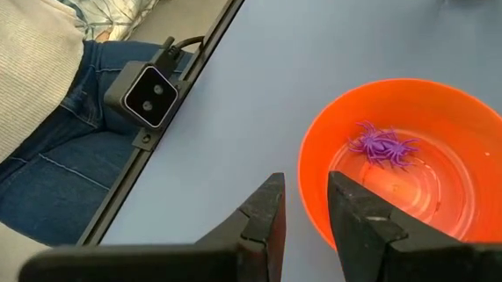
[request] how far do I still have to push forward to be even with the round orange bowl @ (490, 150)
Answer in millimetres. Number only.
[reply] 53
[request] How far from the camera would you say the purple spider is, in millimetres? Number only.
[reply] 200
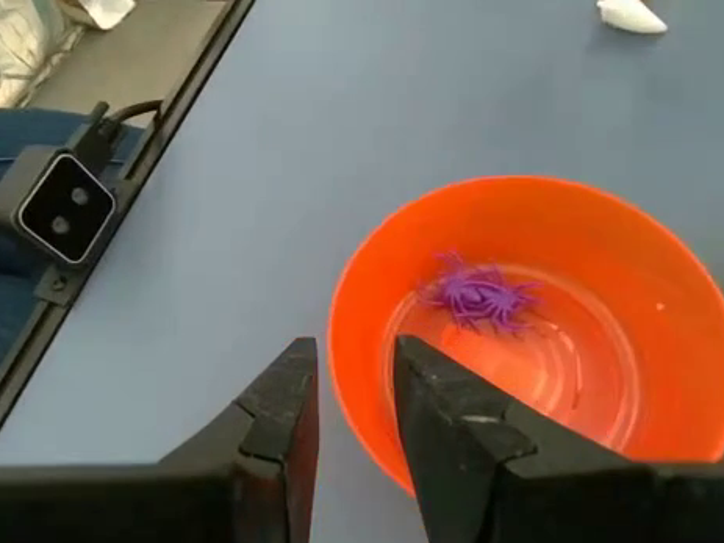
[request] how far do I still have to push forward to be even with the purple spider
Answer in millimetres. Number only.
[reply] 91
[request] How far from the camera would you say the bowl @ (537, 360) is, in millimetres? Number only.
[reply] 189
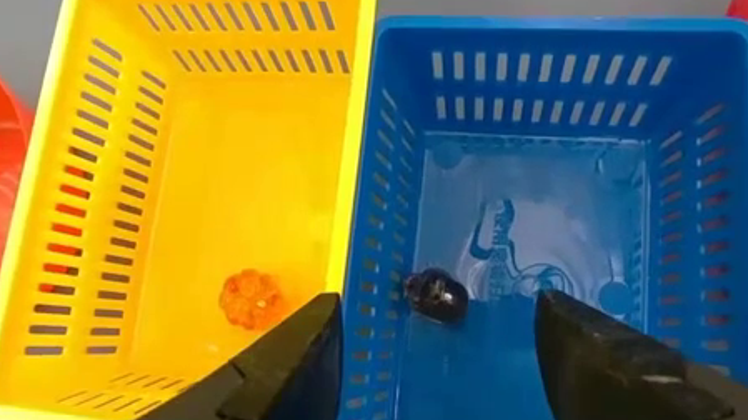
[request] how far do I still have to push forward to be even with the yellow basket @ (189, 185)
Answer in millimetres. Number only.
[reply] 128
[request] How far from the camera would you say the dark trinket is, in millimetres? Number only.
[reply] 190
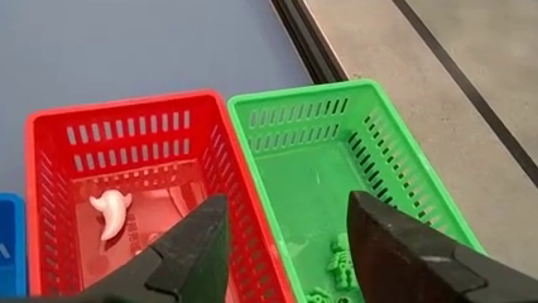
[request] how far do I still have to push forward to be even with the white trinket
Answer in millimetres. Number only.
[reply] 123
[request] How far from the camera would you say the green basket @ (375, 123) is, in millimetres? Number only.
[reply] 292
